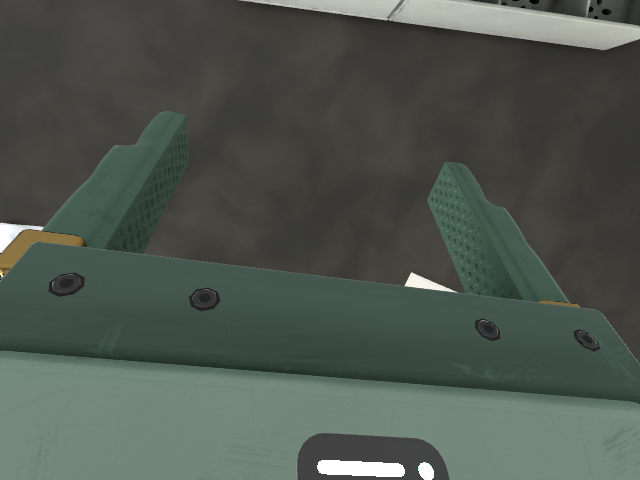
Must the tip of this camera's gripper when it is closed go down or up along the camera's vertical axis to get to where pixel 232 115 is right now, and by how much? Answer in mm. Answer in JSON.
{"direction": "up", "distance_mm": 52}

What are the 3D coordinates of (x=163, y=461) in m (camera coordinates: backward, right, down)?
(-0.041, -0.018, 0.025)

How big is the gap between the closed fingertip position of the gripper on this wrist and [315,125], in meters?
0.115

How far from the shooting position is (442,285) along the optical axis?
0.963 feet

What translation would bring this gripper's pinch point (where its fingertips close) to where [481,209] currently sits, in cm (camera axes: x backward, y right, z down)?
(2.3, 5.6, 2.2)

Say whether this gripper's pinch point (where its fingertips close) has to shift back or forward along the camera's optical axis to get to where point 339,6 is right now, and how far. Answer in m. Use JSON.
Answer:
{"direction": "forward", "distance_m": 0.079}

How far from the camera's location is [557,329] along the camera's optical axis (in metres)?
0.071

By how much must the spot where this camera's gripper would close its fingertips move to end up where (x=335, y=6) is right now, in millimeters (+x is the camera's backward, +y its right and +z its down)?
(-80, 10, -114)

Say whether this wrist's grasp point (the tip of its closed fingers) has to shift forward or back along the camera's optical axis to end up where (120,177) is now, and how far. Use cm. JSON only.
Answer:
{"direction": "back", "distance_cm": 5.1}

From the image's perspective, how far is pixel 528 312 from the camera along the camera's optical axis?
0.073 m

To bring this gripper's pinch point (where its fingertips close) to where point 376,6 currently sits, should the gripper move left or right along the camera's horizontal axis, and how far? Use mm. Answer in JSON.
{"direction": "right", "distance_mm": 35}

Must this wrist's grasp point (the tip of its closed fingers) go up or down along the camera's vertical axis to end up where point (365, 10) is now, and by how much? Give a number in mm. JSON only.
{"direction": "up", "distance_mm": 113}

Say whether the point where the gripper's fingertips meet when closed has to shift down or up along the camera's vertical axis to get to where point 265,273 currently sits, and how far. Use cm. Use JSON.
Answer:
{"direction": "down", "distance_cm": 3.8}

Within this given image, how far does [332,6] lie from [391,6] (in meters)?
0.037

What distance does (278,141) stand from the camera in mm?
254

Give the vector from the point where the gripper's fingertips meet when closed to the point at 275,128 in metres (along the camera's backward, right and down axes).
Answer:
(-0.103, -0.030, -0.044)

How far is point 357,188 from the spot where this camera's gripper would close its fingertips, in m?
0.122

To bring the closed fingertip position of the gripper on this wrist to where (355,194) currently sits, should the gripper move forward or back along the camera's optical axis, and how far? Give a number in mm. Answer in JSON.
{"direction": "forward", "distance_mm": 119}
